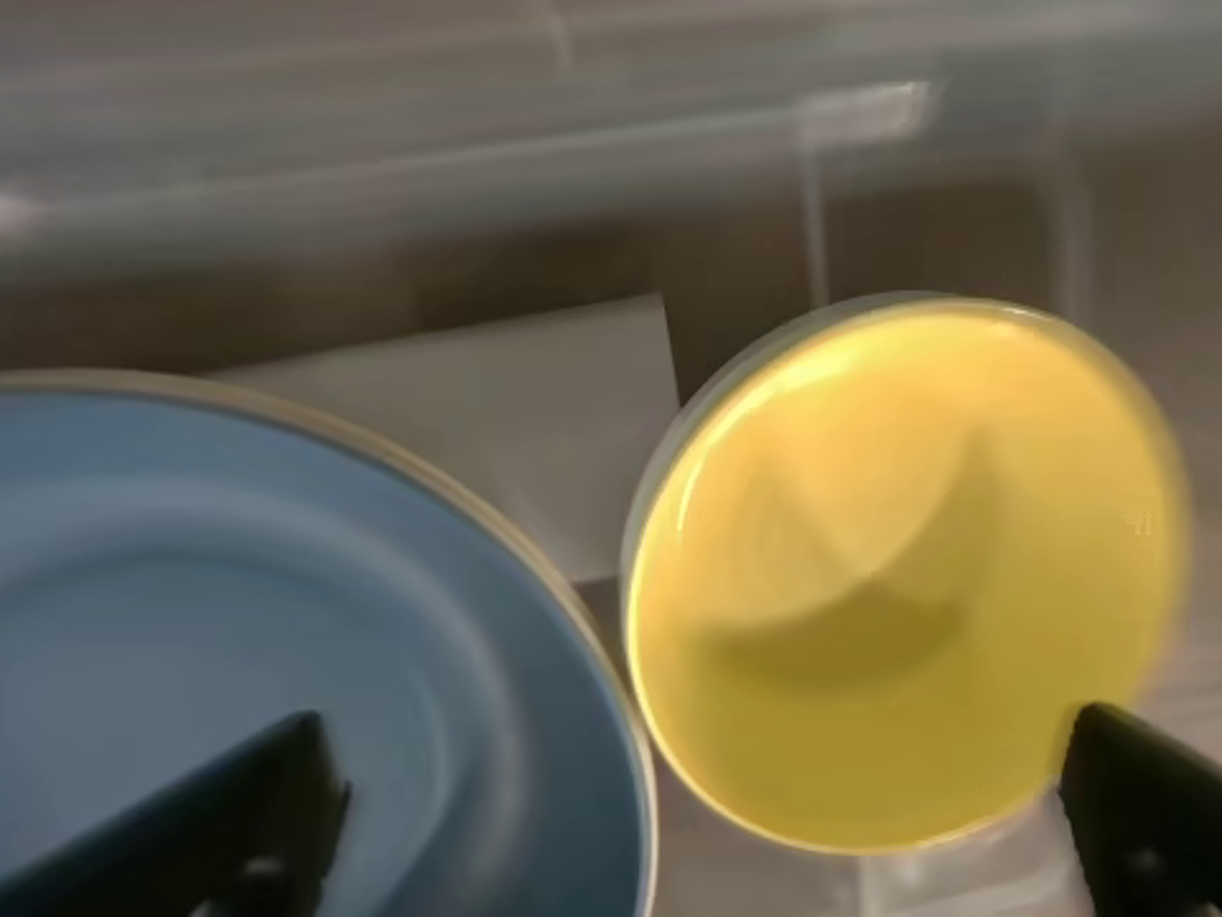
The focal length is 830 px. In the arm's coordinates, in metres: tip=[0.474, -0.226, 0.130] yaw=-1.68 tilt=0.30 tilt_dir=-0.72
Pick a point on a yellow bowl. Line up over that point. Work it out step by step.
Yellow bowl: pixel (907, 538)
Going straight down, the gripper lands at: (625, 486)
Error right in the image ≈ 0.071 m
Error up in the image ≈ -0.011 m
Image right, in the arm's axes = (cos(yaw), sin(yaw)) = (cos(-1.68), sin(-1.68)) = (-0.109, -0.994)
Image up, in the arm's axes = (-sin(yaw), cos(yaw)) = (0.994, -0.109)
Move = error right · image right + error up · image up = 0.071 · (-0.109, -0.994) + (-0.011) · (0.994, -0.109) = (-0.019, -0.069) m
Target = tip + move = (0.474, -0.226) + (-0.019, -0.069) = (0.455, -0.295) m
Length of the move = √((-0.019)² + (-0.069)²) = 0.072 m
Lined up before the move (within 0.02 m)? 0.072 ≥ 0.02, so no
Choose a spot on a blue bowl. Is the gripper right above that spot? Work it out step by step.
Blue bowl: pixel (189, 564)
Going straight down, the gripper lands at: (625, 486)
Error right in the image ≈ -0.099 m
Error up in the image ≈ -0.010 m
Image right, in the arm's axes = (cos(yaw), sin(yaw)) = (cos(-1.68), sin(-1.68)) = (-0.109, -0.994)
Image up, in the arm's axes = (-sin(yaw), cos(yaw)) = (0.994, -0.109)
Move = error right · image right + error up · image up = -0.099 · (-0.109, -0.994) + (-0.010) · (0.994, -0.109) = (0.001, 0.099) m
Target = tip + move = (0.474, -0.226) + (0.001, 0.099) = (0.475, -0.127) m
Length of the move = √(0.001² + 0.099²) = 0.099 m
Lined up (within 0.02 m)? 0.099 ≥ 0.02, so no
